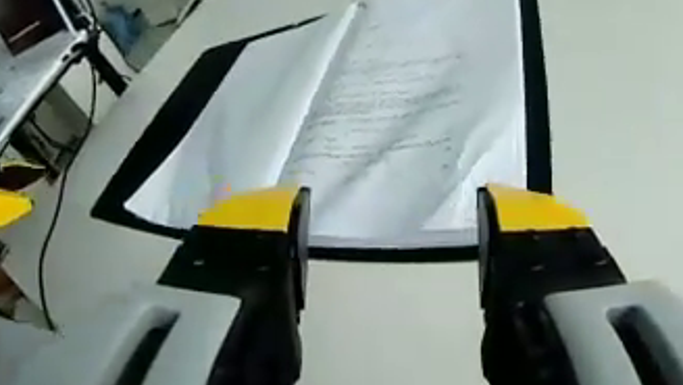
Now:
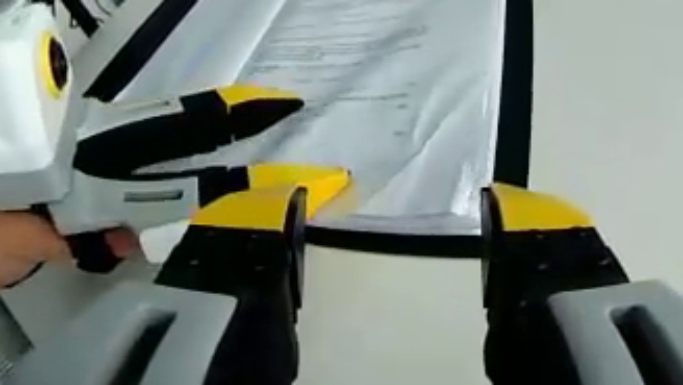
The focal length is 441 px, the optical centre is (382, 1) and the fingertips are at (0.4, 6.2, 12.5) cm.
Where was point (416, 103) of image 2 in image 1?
[458, 144]
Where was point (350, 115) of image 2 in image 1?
[404, 159]
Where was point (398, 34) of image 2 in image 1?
[437, 91]
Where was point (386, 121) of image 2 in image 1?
[434, 161]
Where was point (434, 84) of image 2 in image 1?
[471, 129]
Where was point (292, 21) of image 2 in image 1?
[338, 81]
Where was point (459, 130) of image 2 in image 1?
[495, 162]
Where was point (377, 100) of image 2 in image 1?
[426, 146]
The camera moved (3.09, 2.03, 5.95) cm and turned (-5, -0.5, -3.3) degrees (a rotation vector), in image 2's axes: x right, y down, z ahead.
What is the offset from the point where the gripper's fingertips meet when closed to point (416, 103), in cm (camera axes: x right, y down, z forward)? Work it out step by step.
In image 1: (458, 144)
Lens distortion: too large to triangulate
Depth ≈ 21.0 cm
Right of the camera = (x - centre x) · depth / focal length = (416 - 382) · 21.0 / 441 = 1.6 cm
Down from the camera = (y - centre y) · depth / focal length = (103 - 1) · 21.0 / 441 = 4.9 cm
From the fingertips = (right, down, depth) - fingertips = (1.6, 4.9, 21.0) - (0.4, 6.2, 12.5) = (1.2, -1.3, 8.5) cm
Between the fingers? no
